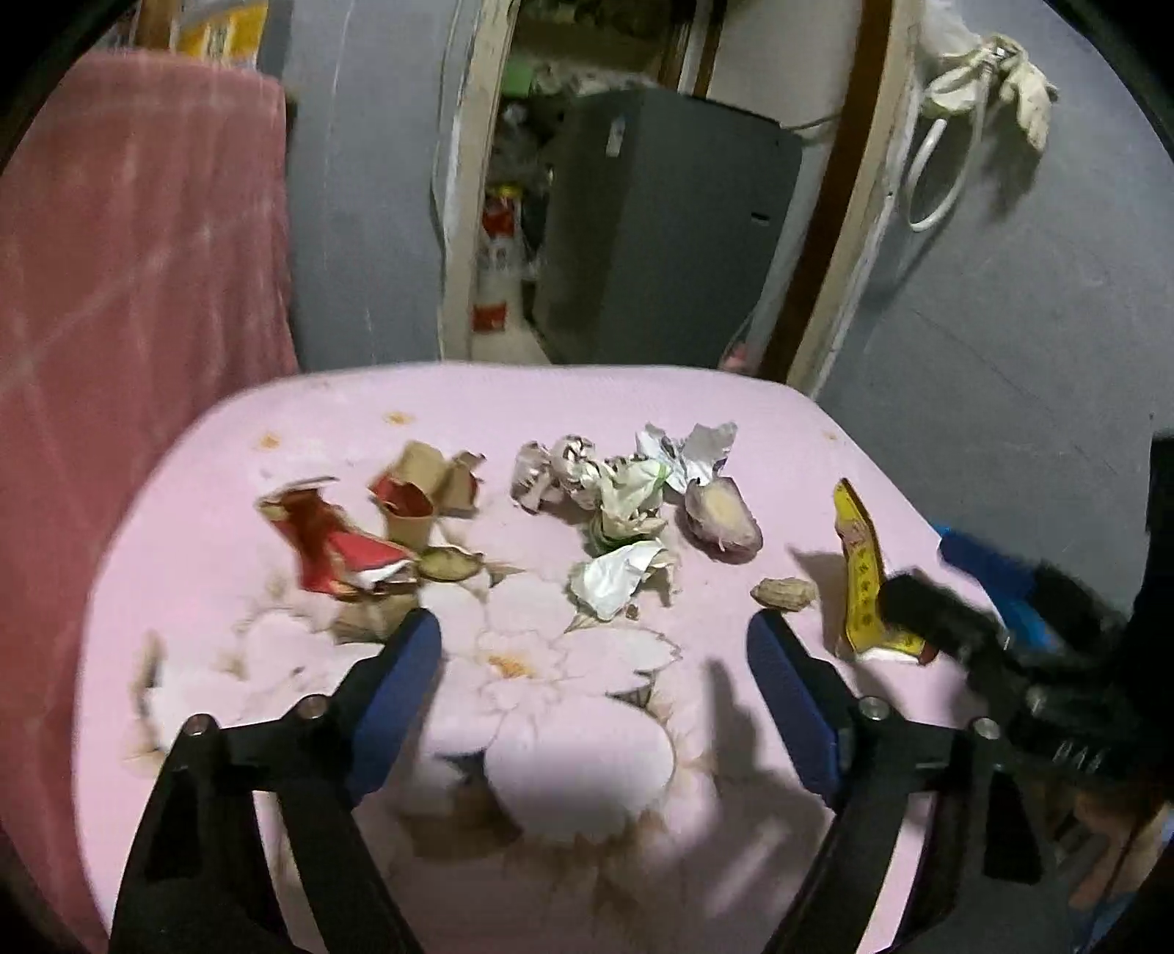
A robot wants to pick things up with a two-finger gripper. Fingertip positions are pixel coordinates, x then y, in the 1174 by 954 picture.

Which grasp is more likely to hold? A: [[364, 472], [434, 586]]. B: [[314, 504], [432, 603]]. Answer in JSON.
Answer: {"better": "B", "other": "slips"}

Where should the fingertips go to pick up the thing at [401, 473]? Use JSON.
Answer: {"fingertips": [[327, 495], [473, 552]]}

